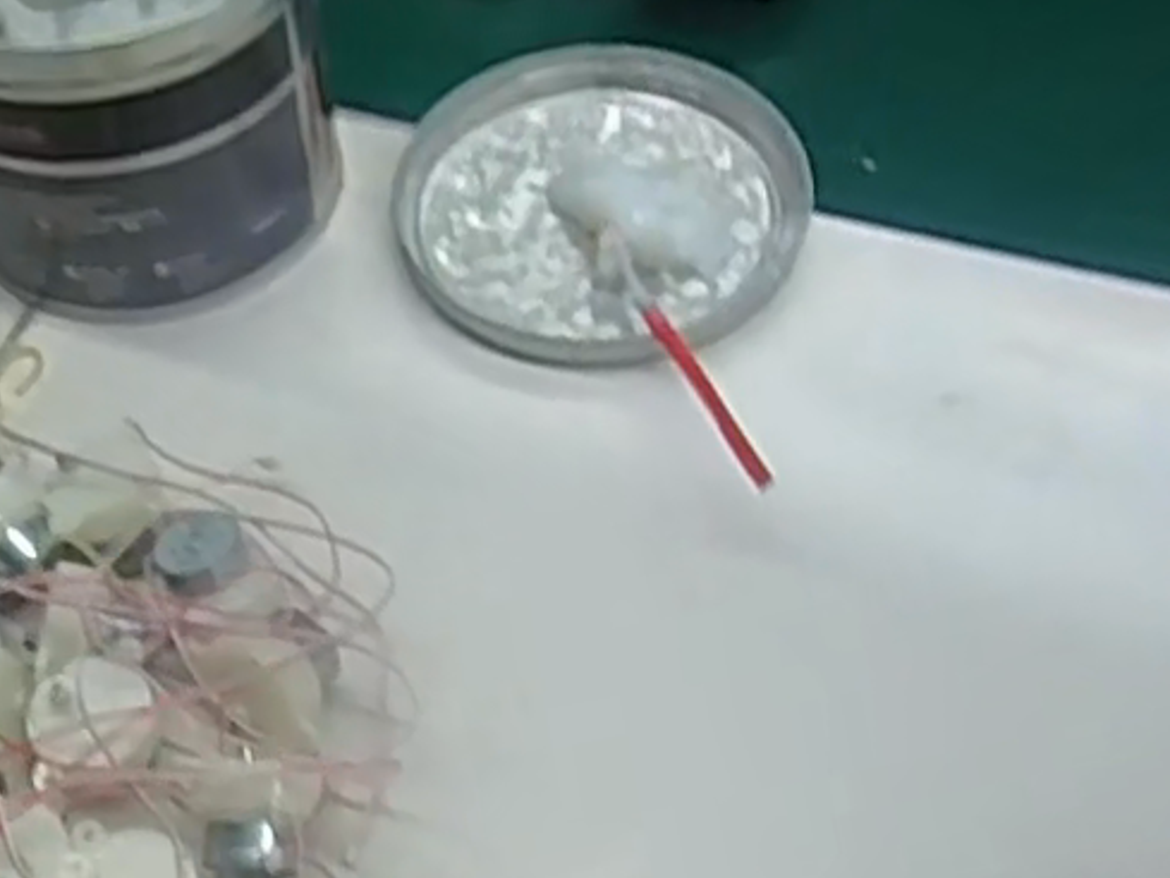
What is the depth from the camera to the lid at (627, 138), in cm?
48.2
